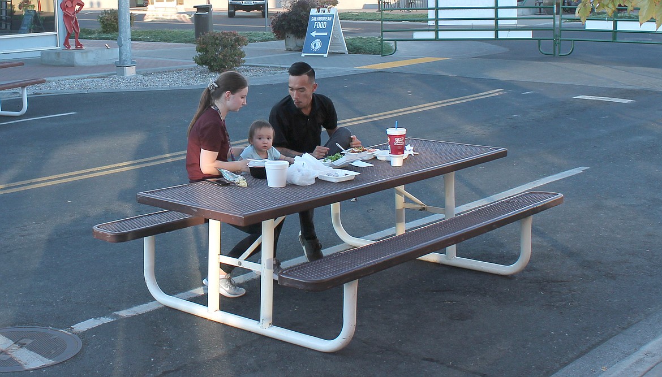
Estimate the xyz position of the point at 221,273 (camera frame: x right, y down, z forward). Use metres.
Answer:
(-0.72, 0.56, 4.98)

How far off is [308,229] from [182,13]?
4467 cm

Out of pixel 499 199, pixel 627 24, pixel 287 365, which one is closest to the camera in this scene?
pixel 287 365

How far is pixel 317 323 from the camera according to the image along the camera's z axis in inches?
180

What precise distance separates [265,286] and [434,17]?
20.4 metres

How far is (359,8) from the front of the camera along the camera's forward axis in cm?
5150

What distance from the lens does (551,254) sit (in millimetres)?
5777

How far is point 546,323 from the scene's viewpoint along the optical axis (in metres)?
4.55

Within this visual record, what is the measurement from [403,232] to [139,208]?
261 cm

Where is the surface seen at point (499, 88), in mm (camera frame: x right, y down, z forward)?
(3273, -1947, 14648)

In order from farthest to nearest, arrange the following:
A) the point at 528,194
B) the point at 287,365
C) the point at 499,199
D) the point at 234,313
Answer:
the point at 499,199, the point at 528,194, the point at 234,313, the point at 287,365

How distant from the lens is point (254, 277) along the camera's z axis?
213 inches

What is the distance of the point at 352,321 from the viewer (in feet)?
13.1

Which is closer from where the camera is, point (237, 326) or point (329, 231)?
point (237, 326)

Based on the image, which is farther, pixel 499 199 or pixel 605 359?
pixel 499 199

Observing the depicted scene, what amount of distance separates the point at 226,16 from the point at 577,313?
44.4 m

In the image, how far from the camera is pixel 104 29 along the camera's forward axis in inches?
1163

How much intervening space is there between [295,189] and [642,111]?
9195 mm

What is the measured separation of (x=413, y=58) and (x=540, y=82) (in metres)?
5.46

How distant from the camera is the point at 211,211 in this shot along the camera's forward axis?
13.3 ft

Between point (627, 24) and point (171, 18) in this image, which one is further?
point (171, 18)

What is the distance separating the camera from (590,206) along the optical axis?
7.00 meters

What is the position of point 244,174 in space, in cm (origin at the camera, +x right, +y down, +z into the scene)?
(-56, -9, 489)
